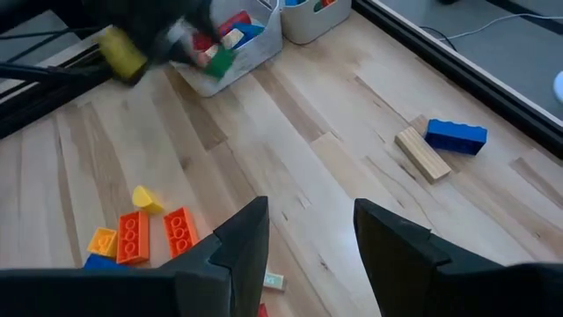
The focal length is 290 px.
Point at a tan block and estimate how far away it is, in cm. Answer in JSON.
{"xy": [422, 152], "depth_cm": 35.4}
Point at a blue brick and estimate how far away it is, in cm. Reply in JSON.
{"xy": [456, 136], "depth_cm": 33.7}
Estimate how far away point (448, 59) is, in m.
0.412
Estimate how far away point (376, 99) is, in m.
0.422
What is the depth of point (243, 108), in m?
0.463
